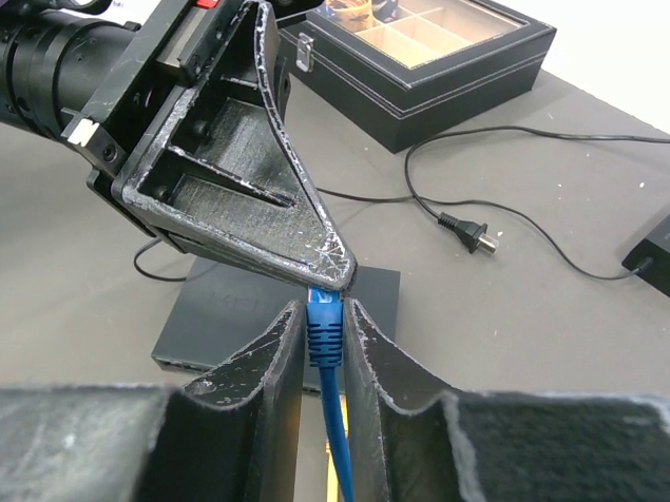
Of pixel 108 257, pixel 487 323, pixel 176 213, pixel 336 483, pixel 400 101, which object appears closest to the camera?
pixel 176 213

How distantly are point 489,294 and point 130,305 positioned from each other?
0.287 metres

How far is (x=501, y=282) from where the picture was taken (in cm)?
34.6

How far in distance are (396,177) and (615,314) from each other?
22.8 centimetres

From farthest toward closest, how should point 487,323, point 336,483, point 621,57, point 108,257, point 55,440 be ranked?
point 621,57
point 108,257
point 487,323
point 336,483
point 55,440

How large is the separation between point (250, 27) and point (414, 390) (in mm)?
154

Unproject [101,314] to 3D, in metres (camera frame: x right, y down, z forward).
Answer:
(-0.179, 0.049, 0.315)

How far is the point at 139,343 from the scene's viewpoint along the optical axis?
301 mm

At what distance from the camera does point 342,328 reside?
13.5 cm

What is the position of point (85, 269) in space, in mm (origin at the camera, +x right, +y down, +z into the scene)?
(-207, 15, 340)

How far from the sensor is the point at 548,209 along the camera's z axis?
0.403 m

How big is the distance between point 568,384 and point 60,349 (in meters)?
0.366

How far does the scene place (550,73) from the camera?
1.891ft

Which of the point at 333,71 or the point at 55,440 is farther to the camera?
the point at 333,71

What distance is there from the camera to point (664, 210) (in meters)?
0.408

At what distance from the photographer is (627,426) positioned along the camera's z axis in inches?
1.27

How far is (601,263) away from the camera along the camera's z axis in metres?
0.362

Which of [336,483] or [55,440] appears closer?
[55,440]

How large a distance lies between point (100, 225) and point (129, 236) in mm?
33

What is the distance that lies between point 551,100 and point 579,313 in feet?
1.070

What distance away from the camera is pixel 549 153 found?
18.08 inches

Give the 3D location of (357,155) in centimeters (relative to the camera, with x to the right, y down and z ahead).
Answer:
(2.4, -10.3, 44.6)
